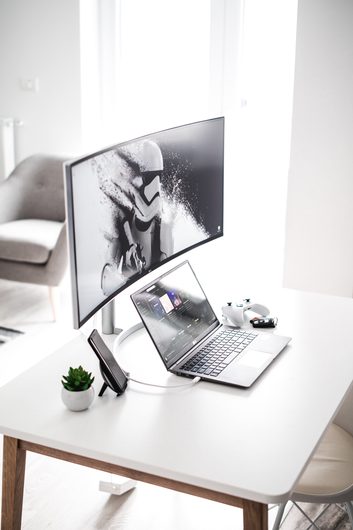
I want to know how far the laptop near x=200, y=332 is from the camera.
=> Roughly 6.8 feet.
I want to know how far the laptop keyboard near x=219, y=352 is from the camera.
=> Roughly 6.6 feet.
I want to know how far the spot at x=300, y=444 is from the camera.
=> Roughly 5.4 feet.
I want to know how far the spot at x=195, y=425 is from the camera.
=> Roughly 5.6 feet.
